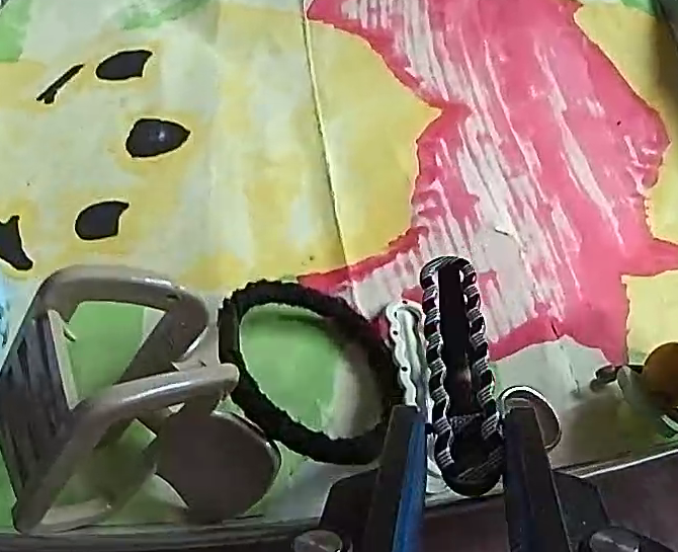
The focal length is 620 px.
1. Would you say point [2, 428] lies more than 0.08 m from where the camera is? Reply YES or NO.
YES.
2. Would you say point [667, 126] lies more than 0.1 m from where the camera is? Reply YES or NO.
YES.
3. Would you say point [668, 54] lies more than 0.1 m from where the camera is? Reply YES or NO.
YES.
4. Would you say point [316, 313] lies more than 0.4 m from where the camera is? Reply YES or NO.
NO.
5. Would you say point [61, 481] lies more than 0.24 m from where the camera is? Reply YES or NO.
NO.
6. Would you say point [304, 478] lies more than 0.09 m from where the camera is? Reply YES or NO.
YES.
